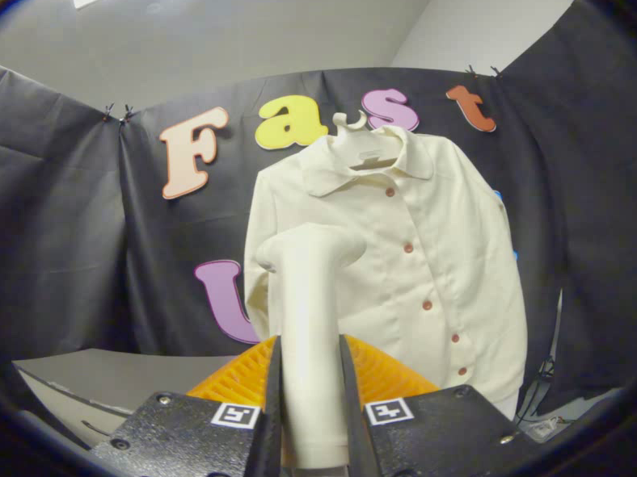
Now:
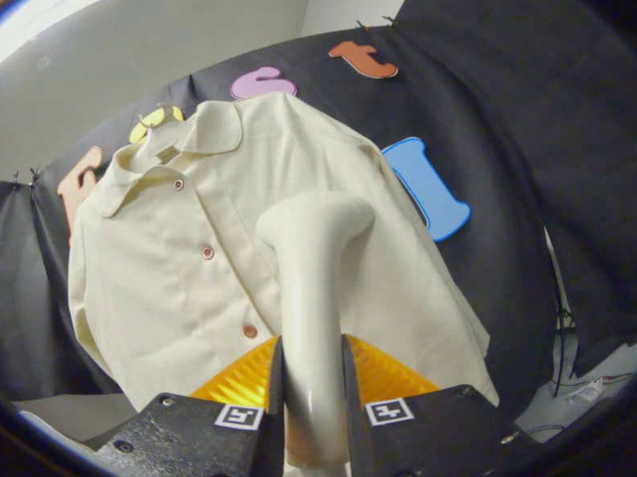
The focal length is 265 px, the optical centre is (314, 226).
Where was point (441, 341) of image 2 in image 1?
[512, 330]
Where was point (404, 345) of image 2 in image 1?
[496, 328]
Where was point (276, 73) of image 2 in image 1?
[403, 99]
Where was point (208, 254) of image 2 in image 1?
[408, 249]
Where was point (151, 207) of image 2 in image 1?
[364, 201]
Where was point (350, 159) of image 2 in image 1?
[491, 209]
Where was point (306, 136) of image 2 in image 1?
[469, 184]
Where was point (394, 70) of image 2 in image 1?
[494, 126]
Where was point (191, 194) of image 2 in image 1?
[401, 203]
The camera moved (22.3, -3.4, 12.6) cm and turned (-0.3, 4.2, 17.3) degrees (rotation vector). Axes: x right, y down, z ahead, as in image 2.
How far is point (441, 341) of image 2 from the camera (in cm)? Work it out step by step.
In image 1: (512, 330)
Lens distortion: too large to triangulate
Estimated depth ≈ 21.1 cm
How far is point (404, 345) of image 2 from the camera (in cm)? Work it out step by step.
In image 1: (496, 328)
Lens distortion: too large to triangulate
Estimated depth ≈ 21.7 cm
